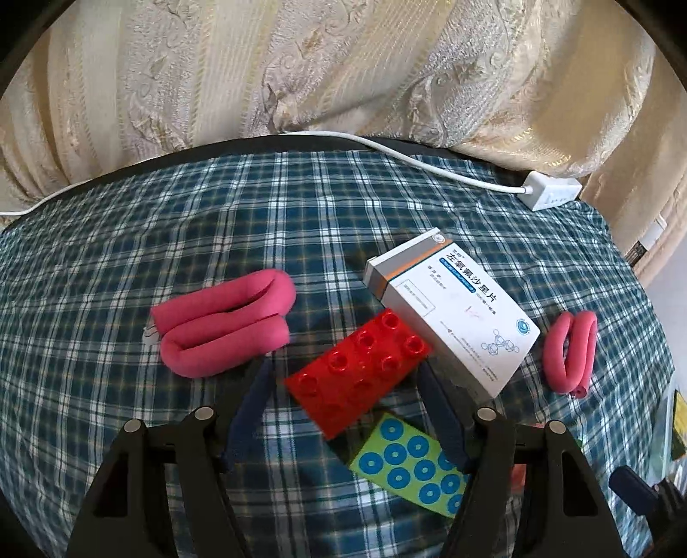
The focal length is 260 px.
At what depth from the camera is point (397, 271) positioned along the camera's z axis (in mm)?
144

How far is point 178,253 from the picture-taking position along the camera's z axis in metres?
0.159

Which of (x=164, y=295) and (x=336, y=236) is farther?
(x=336, y=236)

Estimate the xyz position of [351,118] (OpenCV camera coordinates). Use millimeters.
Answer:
(9, -202, 262)

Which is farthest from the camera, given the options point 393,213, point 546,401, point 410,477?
point 393,213

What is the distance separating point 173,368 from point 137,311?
64 mm

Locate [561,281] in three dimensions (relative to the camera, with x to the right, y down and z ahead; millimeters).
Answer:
(207, -9, 189)

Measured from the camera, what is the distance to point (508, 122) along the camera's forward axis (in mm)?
254

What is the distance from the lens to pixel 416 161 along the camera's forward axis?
0.812 ft

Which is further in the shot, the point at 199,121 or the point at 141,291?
the point at 199,121

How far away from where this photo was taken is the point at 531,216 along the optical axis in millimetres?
249

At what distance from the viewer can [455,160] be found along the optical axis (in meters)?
0.284

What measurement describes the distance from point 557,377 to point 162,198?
0.344 metres

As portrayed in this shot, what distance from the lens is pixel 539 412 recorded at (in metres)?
0.118

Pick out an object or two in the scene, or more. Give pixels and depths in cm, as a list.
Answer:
- red brick (358,371): 10.7 cm
- folded pink foam roller (223,326): 11.7 cm
- white medicine box (451,309): 13.3 cm

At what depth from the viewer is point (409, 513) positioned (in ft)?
0.285

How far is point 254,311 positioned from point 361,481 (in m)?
0.095

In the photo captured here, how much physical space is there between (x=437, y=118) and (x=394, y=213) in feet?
0.461
